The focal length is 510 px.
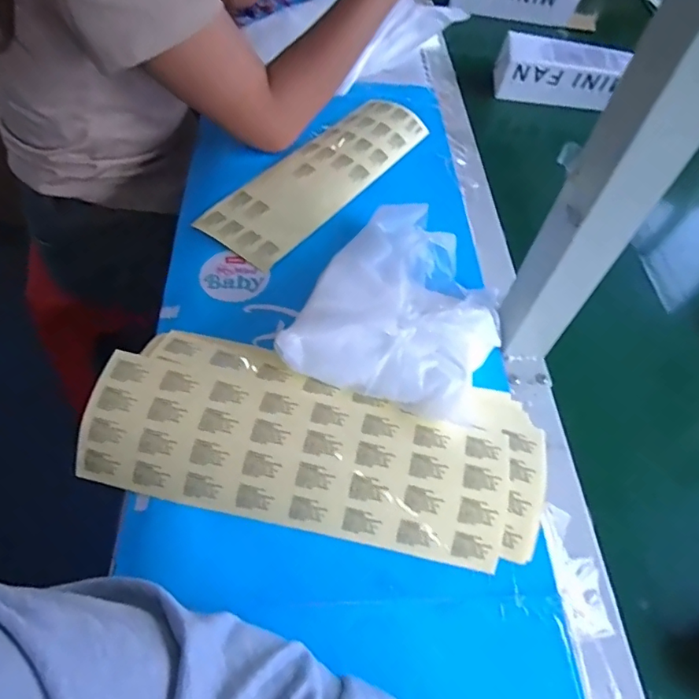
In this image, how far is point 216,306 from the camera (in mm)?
453

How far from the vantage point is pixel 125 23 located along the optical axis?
1.426 feet

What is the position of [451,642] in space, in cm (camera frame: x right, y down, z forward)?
(6.4, 18.4, 32.2)

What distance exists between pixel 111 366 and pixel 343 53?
39.6cm

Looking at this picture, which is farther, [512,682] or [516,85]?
[516,85]

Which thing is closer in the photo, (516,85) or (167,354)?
(167,354)

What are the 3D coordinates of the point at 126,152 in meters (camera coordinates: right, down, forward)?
(-0.260, -0.229, 0.595)

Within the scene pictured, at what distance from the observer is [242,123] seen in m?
0.537

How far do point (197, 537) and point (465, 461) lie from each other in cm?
19.1

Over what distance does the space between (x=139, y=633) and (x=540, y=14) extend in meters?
1.019

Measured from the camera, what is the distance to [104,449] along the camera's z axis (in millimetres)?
357

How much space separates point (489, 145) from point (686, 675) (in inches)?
26.81

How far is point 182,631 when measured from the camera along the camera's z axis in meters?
0.224

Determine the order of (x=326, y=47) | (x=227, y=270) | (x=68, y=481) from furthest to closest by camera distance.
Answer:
(x=68, y=481) > (x=326, y=47) > (x=227, y=270)

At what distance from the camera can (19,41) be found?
1.446ft

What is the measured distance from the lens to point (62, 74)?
49.3cm

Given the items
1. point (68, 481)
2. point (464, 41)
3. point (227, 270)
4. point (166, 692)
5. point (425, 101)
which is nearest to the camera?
point (166, 692)

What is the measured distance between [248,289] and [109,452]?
7.25 inches

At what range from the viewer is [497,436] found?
372 millimetres

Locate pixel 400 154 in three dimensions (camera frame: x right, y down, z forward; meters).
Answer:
(0.059, -0.225, 0.591)

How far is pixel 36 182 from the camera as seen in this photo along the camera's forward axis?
0.583 metres

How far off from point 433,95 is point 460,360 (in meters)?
0.471

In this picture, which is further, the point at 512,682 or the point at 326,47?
the point at 326,47
